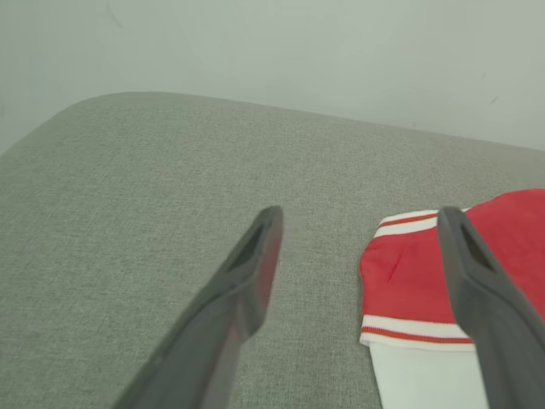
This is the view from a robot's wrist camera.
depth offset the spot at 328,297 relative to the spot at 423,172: -10.6 cm
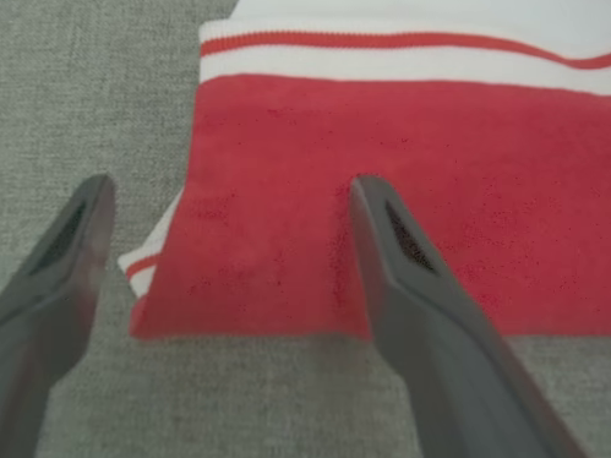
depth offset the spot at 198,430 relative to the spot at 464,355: 4.4 cm
